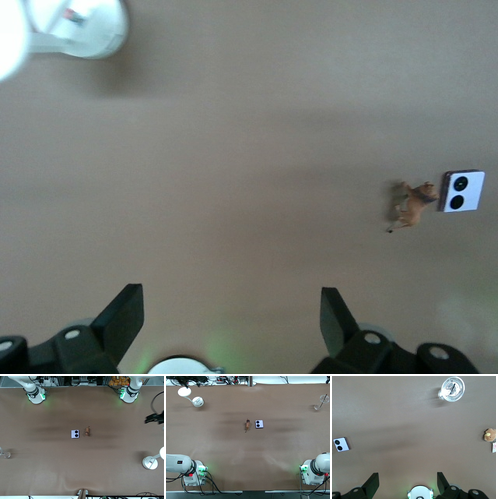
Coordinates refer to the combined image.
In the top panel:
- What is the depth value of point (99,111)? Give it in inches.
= 19.4
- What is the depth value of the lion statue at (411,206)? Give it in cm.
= 57.1
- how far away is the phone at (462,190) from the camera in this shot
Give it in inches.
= 23.8
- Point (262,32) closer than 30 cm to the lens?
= no
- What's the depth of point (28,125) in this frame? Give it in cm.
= 48.8
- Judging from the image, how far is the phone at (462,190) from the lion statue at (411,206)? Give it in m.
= 0.129
